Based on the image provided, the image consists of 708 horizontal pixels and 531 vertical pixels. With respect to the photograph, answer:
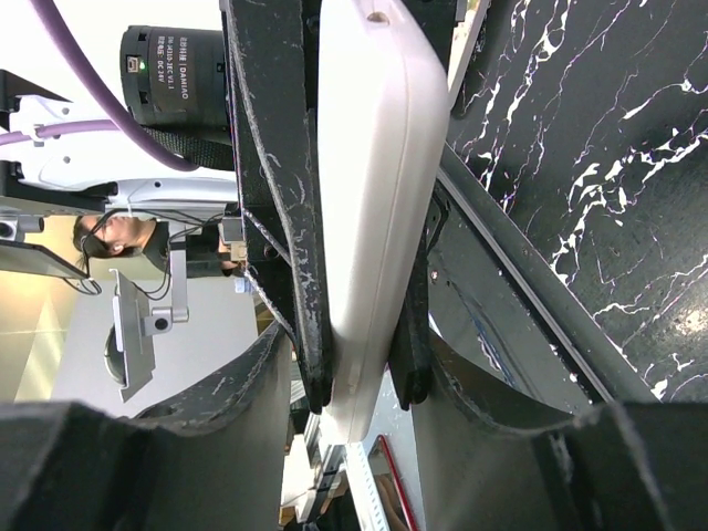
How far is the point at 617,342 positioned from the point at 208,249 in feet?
2.567

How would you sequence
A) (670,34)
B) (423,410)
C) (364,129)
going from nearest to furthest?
(364,129), (423,410), (670,34)

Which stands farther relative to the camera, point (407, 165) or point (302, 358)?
point (302, 358)

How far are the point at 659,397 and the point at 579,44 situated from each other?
25.1cm

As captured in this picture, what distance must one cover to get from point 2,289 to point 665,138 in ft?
11.834

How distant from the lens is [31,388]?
2840 mm

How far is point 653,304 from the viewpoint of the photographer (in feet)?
0.878

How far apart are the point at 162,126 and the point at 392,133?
18.1 centimetres

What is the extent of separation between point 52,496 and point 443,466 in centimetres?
6.0

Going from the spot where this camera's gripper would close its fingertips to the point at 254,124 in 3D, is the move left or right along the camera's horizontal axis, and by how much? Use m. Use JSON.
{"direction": "left", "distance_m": 0.026}

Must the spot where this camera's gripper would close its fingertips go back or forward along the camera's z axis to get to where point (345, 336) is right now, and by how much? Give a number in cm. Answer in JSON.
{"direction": "back", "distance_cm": 4.8}

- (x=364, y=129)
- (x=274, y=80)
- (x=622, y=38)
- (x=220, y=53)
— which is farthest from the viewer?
(x=622, y=38)

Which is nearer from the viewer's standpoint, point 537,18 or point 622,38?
point 622,38

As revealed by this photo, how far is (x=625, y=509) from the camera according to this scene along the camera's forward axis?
31 mm

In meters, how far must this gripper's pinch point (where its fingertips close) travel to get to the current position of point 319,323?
0.050

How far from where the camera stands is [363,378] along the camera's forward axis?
0.112 metres

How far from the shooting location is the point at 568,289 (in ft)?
1.086

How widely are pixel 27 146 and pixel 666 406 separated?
433mm

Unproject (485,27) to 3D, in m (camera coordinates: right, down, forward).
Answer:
(0.123, -0.237, 0.418)

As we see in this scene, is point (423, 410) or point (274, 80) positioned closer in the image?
point (423, 410)

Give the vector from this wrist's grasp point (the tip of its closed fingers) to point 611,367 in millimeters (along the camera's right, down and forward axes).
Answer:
(177, 48, 148)

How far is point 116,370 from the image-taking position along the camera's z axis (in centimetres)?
64.4

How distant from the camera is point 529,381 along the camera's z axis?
1.206ft

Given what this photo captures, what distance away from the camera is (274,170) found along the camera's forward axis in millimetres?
111

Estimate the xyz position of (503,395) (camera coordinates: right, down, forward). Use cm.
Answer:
(2.7, 2.3, 8.0)

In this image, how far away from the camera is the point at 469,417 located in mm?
64

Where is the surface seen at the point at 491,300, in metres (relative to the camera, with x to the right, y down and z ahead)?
(0.127, 0.029, 0.412)
